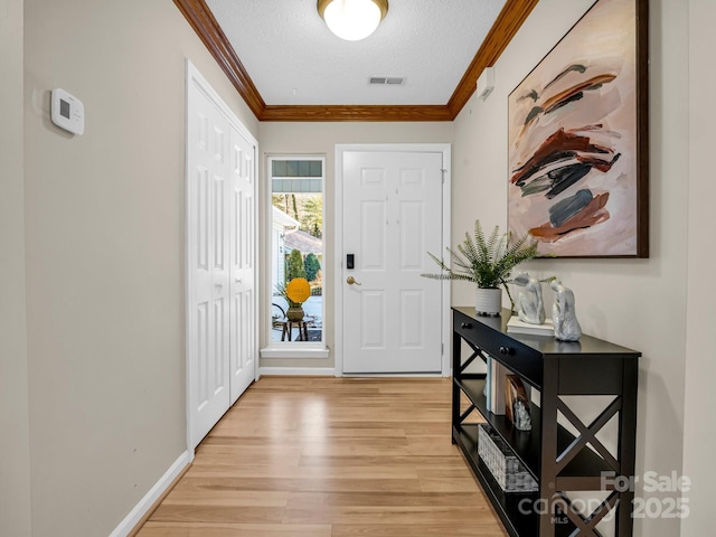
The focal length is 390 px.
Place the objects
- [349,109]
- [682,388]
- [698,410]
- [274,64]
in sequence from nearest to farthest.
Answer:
[698,410]
[682,388]
[274,64]
[349,109]

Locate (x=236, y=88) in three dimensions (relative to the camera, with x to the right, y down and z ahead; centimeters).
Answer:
(-91, -135, 294)

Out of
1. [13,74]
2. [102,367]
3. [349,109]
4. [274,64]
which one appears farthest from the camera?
[349,109]

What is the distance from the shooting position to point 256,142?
11.5 ft

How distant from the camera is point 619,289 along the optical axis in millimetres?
1342

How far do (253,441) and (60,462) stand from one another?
1283mm

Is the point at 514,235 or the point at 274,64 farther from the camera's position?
the point at 274,64

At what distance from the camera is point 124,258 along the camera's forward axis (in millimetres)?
1540

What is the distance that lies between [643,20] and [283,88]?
2.58m

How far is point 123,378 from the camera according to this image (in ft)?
5.04

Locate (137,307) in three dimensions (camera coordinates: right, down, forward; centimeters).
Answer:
(-92, 16, 163)

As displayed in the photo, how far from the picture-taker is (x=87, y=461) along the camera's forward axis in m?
1.33

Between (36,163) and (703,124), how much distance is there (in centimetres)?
168

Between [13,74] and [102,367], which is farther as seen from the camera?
[102,367]

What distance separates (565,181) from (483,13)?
1254 mm

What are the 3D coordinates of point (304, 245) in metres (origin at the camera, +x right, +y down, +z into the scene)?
(-0.57, -0.25, 4.21)

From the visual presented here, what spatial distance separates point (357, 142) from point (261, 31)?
4.48ft

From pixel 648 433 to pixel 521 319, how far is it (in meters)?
0.56

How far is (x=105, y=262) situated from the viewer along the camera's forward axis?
1424mm

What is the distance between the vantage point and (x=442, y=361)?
3.66 meters

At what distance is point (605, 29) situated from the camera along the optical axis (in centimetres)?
136

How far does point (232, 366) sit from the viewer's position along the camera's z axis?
288cm

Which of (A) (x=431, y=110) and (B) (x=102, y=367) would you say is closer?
(B) (x=102, y=367)
